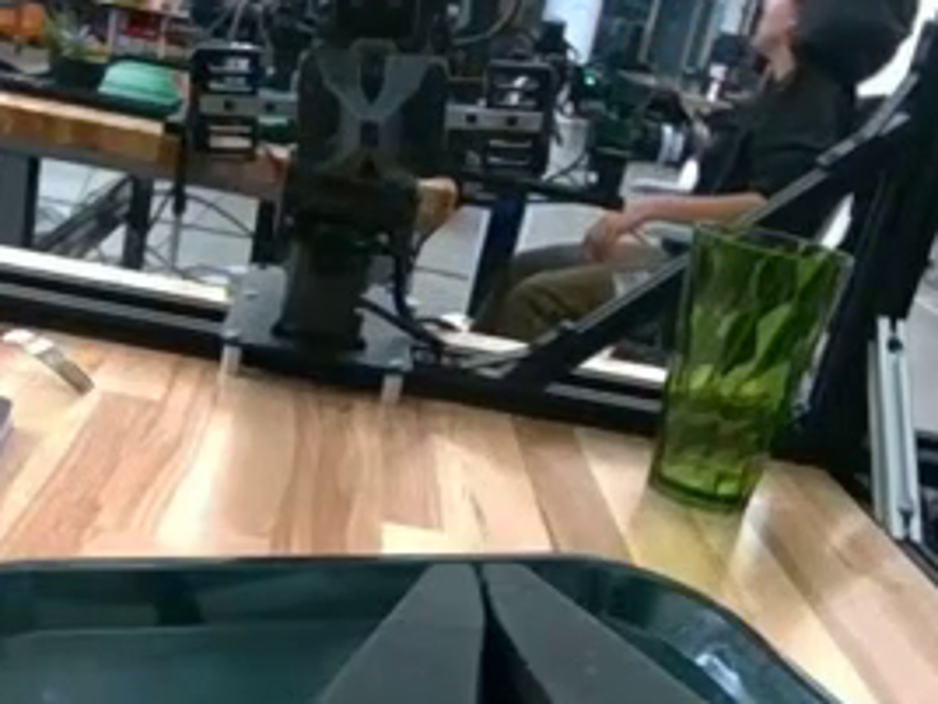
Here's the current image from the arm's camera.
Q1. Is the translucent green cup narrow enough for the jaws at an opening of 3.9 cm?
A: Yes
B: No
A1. B

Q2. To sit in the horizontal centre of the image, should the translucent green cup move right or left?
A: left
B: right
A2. A

